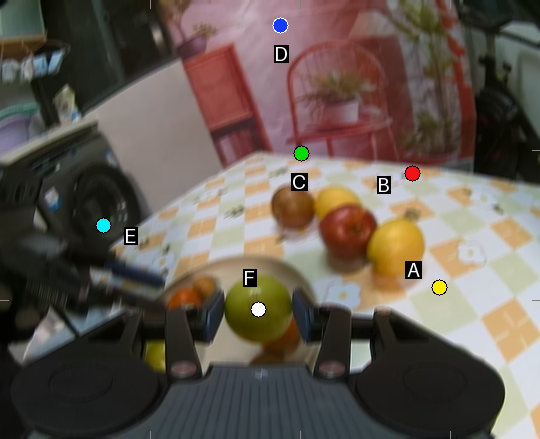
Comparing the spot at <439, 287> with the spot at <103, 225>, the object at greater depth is the spot at <103, 225>.
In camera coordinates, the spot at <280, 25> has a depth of 67.1 centimetres.
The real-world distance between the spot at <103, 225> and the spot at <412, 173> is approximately 141.5 centimetres.
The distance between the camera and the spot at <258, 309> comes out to 13.1 centimetres.
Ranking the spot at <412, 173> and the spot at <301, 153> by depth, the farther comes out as the spot at <301, 153>.
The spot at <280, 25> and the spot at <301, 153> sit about 53.2 centimetres from each other.
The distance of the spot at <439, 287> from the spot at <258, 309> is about 19.1 centimetres.
